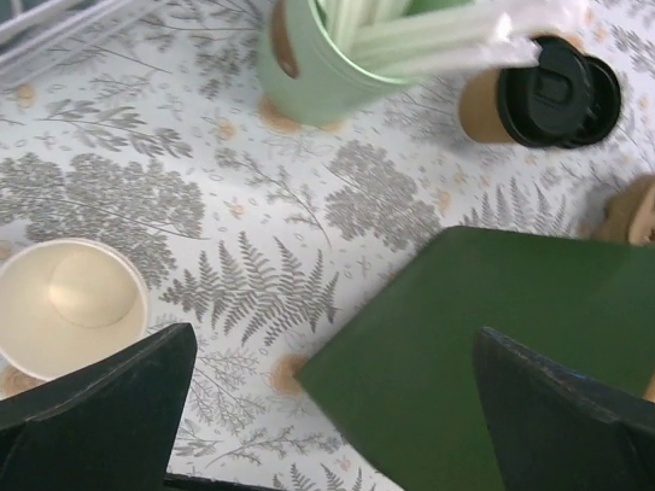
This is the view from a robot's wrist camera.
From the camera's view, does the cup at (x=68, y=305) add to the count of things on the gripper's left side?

yes

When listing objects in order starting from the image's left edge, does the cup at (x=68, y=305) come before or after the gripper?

before

